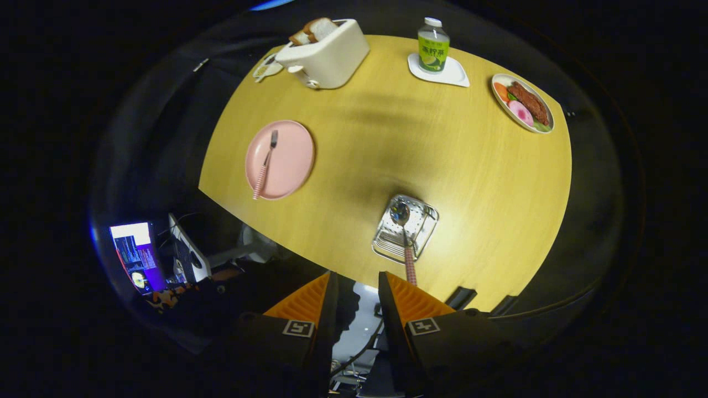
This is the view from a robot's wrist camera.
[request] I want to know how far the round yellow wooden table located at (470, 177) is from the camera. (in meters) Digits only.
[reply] 0.298
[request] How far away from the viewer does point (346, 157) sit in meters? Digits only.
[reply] 0.361
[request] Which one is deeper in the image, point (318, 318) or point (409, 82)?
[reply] point (409, 82)
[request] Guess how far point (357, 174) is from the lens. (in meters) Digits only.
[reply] 0.359
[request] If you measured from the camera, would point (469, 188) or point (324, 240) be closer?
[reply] point (469, 188)
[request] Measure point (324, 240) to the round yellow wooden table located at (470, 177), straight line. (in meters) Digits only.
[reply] 0.342
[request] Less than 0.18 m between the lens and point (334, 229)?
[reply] no
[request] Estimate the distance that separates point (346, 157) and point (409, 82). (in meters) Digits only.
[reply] 0.256
